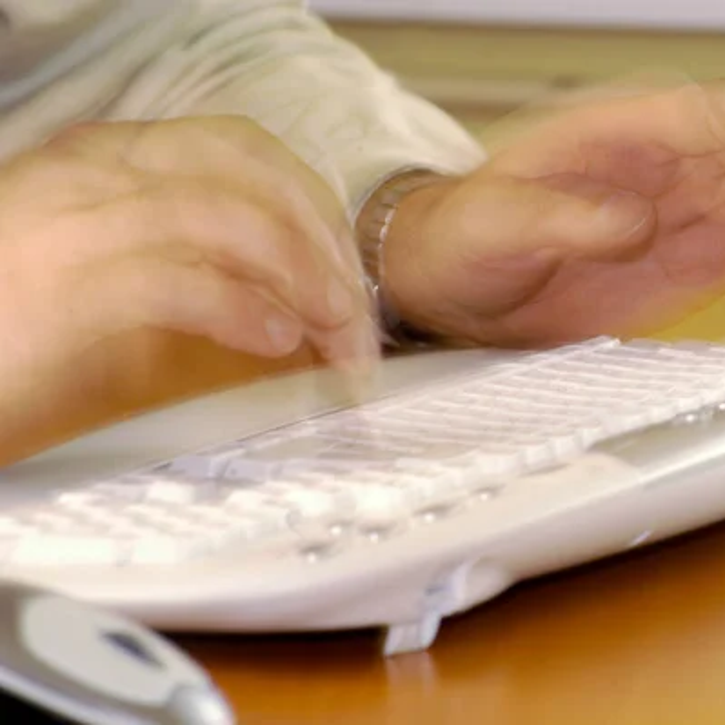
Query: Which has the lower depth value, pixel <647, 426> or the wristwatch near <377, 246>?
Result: Pixel <647, 426> is nearer.
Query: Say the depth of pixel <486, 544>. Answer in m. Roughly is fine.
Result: 0.63 m, roughly.
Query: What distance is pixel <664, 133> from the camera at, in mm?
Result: I'd estimate 856 mm.
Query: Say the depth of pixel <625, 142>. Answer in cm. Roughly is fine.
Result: Around 86 cm.
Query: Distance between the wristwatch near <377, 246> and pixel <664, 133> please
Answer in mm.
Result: Just about 128 mm.
